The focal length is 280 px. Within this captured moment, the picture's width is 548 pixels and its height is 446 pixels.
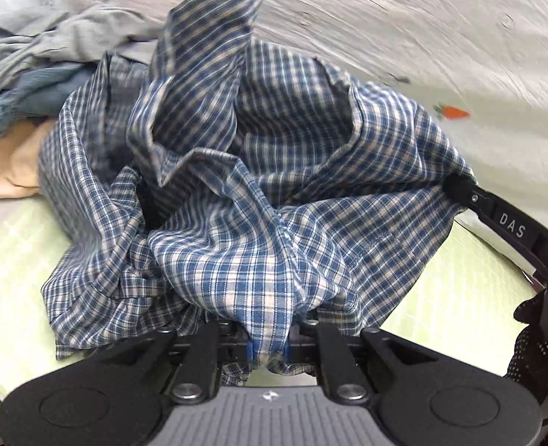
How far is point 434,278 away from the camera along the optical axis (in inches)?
15.31

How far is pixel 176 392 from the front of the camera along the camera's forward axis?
0.180 feet

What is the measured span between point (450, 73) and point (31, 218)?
67.5 centimetres

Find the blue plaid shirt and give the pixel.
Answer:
(254, 204)

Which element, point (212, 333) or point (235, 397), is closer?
point (235, 397)

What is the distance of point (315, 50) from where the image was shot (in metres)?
0.44

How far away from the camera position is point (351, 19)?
38.1cm

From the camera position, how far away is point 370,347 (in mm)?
81

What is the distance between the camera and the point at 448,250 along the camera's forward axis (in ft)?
1.46

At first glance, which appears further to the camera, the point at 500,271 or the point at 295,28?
the point at 500,271

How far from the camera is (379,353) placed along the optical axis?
74mm

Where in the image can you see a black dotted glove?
[537,342]

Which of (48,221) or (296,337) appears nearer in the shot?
(296,337)

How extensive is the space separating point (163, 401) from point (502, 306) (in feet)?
2.14

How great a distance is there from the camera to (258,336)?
0.10m

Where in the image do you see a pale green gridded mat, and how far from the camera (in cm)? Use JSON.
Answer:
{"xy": [467, 283], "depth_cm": 41.7}

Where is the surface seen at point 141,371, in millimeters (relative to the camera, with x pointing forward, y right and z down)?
(61, -36, 39)

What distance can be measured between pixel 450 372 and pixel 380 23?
0.52 meters

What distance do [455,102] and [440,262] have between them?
11.72 inches

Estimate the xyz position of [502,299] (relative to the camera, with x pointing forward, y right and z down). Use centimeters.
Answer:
(43.8, 50.1, 15.2)
